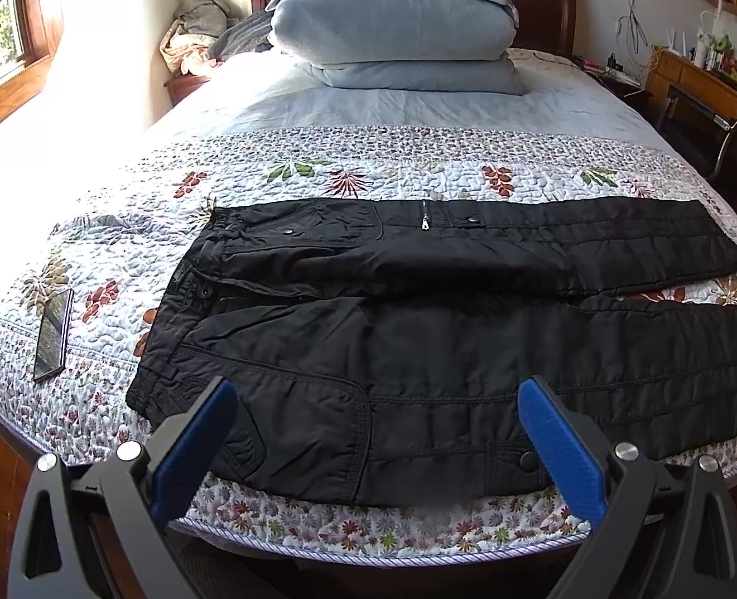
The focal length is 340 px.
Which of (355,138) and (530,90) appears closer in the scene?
(355,138)

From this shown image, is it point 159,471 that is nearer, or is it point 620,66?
point 159,471

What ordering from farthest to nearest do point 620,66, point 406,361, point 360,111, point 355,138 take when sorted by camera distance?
point 620,66, point 360,111, point 355,138, point 406,361

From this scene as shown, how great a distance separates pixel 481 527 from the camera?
245 millimetres

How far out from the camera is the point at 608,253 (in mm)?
393

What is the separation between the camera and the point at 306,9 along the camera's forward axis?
68.0 centimetres

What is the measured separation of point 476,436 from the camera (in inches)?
10.76

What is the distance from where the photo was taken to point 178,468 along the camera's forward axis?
76 millimetres

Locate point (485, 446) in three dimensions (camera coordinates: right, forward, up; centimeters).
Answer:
(10.1, 26.8, -12.9)

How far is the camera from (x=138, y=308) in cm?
38.9

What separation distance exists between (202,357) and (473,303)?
29.5 cm

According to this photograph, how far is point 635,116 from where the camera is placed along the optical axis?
0.811m

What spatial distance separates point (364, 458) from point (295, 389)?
90 millimetres

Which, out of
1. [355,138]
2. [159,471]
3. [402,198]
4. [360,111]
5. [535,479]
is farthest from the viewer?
[360,111]

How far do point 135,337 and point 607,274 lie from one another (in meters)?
0.614

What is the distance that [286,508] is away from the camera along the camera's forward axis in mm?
263

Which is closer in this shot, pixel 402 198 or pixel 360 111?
pixel 402 198

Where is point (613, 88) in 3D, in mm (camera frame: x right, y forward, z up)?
(1361, 1266, 1166)

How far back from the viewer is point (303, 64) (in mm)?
970

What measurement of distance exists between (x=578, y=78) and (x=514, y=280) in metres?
1.359

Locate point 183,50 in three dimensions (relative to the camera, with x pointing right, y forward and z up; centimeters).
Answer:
(-104.5, 132.1, 136.5)

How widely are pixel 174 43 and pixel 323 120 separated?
148.9cm

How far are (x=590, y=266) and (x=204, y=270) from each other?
0.503 meters
